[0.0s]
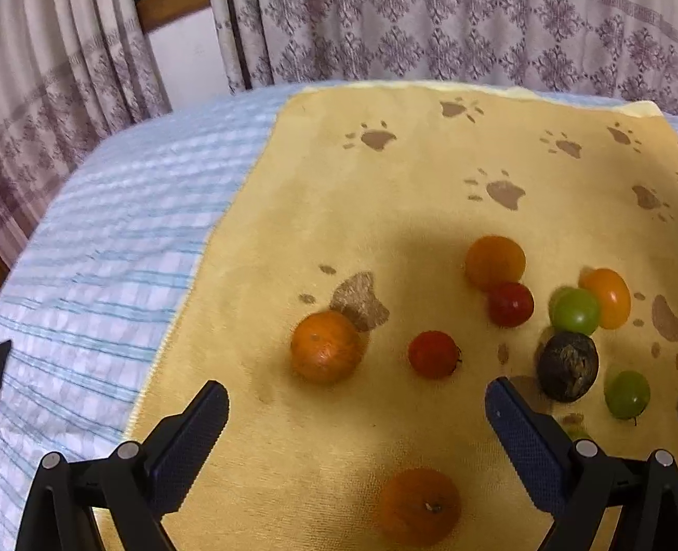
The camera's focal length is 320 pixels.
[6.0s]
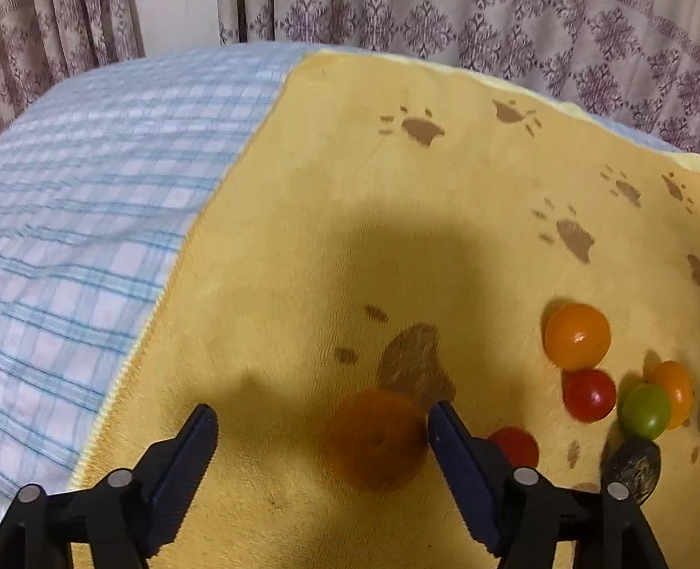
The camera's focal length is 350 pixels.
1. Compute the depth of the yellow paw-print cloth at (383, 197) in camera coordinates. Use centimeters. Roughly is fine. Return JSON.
{"estimate_cm": 22}
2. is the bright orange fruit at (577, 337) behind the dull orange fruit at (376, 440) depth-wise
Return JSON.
{"estimate": true}
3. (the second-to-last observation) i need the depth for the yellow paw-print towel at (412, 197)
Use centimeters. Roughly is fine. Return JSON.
{"estimate_cm": 26}
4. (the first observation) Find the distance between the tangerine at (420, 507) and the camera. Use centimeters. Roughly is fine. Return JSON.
{"estimate_cm": 10}
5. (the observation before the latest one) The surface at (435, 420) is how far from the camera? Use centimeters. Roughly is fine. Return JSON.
{"estimate_cm": 15}
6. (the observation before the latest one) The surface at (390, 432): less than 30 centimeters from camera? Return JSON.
{"estimate": true}
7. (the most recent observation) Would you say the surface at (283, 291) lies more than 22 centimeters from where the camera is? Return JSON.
{"estimate": false}
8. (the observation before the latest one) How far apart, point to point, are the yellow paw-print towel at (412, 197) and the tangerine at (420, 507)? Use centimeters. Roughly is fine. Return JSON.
{"estimate_cm": 23}
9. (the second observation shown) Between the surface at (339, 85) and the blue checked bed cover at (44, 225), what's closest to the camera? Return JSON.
{"estimate": "blue checked bed cover at (44, 225)"}
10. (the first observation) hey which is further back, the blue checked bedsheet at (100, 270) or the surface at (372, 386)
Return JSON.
{"estimate": "blue checked bedsheet at (100, 270)"}
